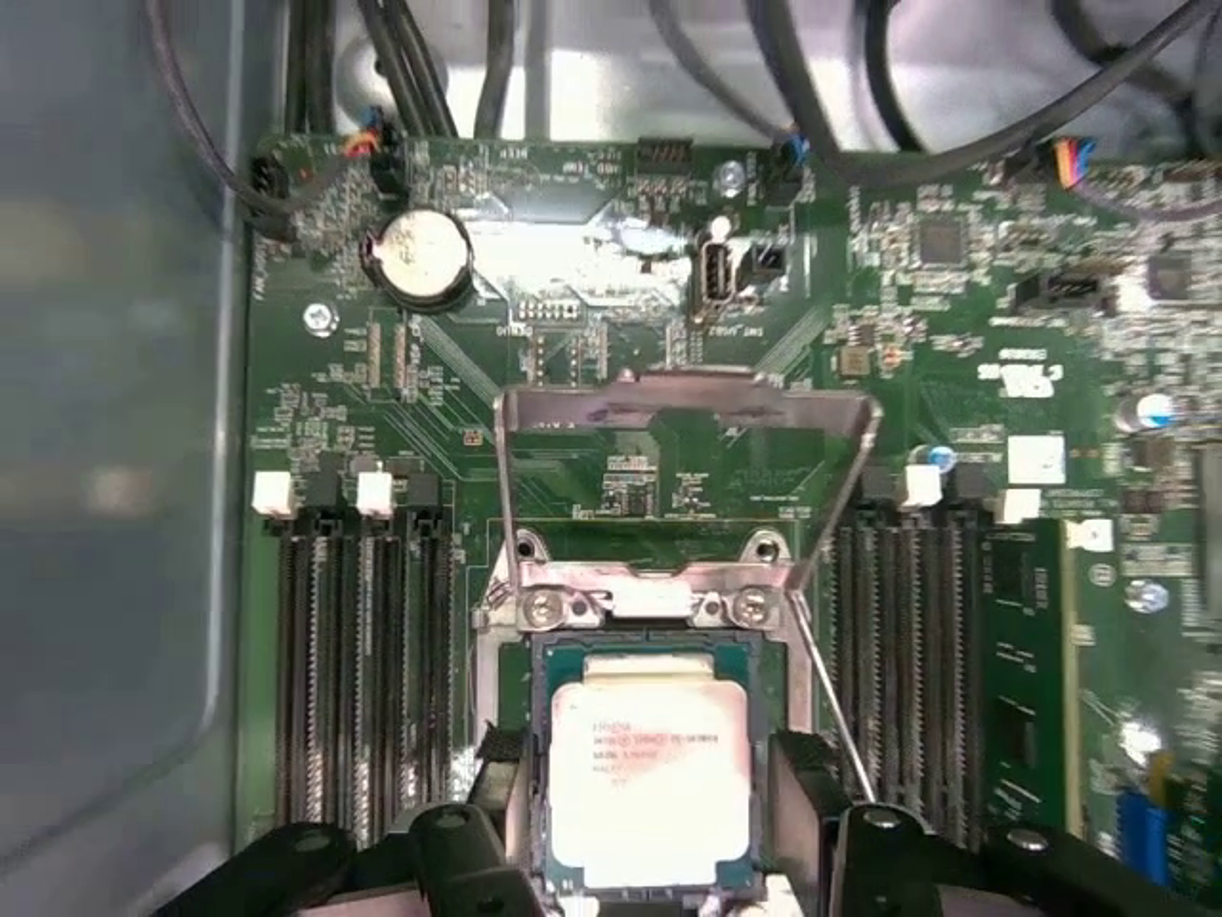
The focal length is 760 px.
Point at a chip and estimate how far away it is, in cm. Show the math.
Location: (940, 234)
Endpoints: (917, 240), (965, 240)
Span in pixels = 965 - 917 = 48 px
Real span ≈ 1.2 cm
Depth = focal length × real span / span in pixels = 760 × 1.2 / 48 = 19.0 cm
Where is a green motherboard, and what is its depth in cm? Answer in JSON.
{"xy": [1020, 619], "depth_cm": 15.8}
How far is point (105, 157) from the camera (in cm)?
11.9
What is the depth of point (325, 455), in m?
0.170
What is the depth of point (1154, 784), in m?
0.169
